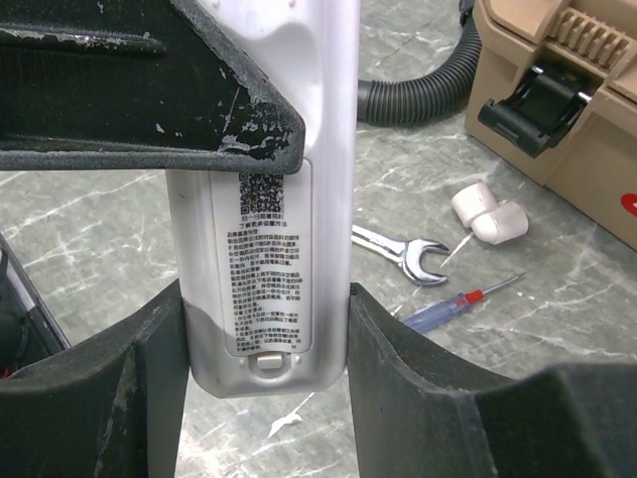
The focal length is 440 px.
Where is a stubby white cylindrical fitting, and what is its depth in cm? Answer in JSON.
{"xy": [500, 225], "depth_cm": 40.5}
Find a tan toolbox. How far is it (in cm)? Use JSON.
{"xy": [586, 112], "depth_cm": 30.7}
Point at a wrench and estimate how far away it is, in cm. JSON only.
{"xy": [402, 251], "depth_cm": 43.7}
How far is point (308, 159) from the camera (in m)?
0.105
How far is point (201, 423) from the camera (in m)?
0.408
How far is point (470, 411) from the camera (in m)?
0.047
